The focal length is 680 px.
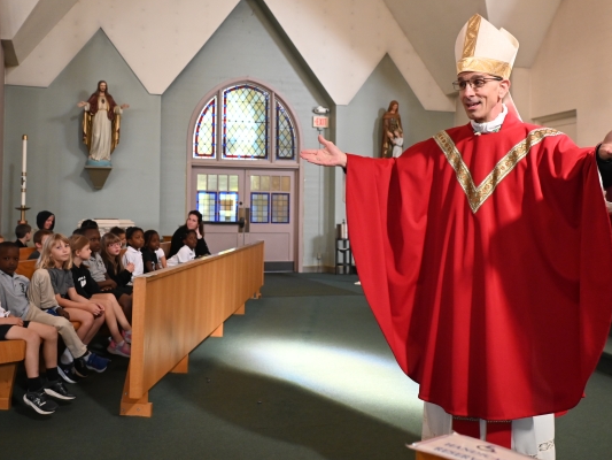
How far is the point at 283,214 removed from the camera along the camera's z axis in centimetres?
1265

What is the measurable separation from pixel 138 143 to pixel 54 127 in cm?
135

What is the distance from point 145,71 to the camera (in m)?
11.1

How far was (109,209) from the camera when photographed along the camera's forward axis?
1105 centimetres

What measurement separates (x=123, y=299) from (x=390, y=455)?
9.54ft

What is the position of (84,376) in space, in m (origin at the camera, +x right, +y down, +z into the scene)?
(-1.48, 0.98, 4.56)

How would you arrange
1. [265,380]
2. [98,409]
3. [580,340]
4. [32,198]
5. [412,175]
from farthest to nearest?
1. [32,198]
2. [265,380]
3. [98,409]
4. [412,175]
5. [580,340]

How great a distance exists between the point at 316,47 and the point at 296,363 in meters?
8.09

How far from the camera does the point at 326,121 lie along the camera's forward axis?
1252 centimetres

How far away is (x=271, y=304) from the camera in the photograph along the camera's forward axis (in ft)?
27.6

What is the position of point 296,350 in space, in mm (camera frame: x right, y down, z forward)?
(-80, 982, 5680)

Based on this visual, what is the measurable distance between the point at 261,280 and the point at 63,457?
6.09 meters

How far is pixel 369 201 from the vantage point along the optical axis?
9.04ft

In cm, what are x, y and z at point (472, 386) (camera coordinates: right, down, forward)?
(57, 54, 241)

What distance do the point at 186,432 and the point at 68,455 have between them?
0.62 meters

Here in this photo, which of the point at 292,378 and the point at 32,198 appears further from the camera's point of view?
the point at 32,198

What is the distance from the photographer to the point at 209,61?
1197 centimetres

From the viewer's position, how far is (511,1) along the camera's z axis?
34.0 ft

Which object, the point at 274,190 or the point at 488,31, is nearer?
the point at 488,31

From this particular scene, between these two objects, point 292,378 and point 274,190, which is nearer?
point 292,378

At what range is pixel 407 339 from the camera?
8.73 feet

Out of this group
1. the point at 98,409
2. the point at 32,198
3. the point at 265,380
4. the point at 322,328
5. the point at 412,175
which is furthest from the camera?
the point at 32,198

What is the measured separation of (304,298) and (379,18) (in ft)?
20.0
